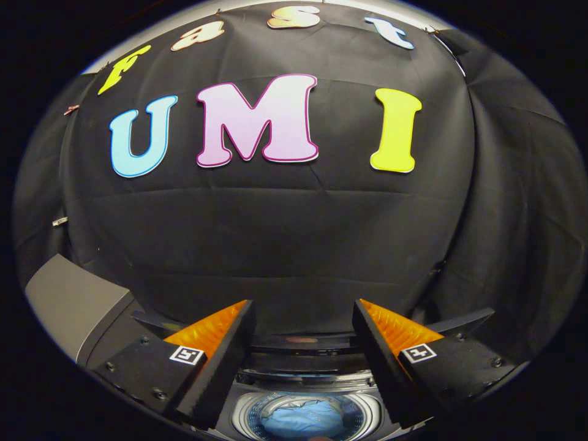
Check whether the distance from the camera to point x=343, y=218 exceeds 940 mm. Nope.
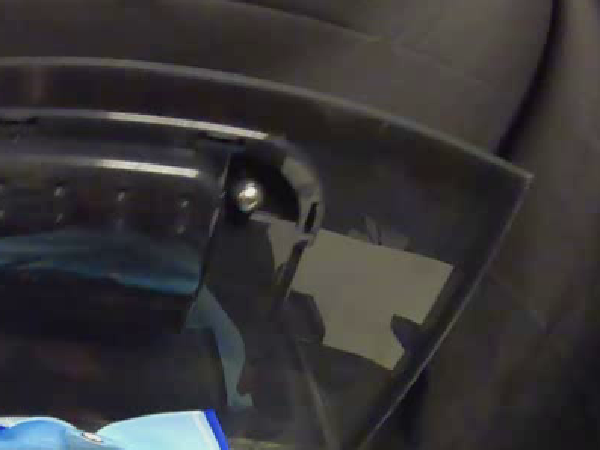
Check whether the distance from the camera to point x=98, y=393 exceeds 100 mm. Yep.
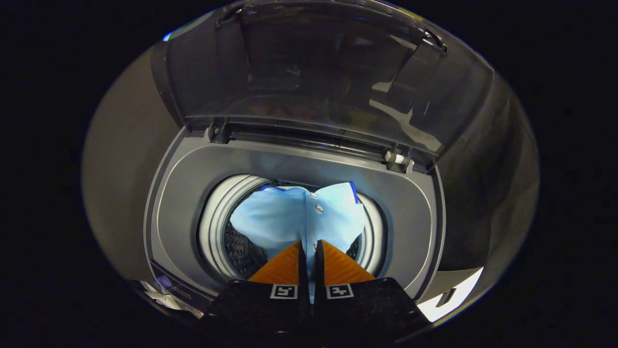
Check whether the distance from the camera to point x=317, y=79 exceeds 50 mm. Yep.
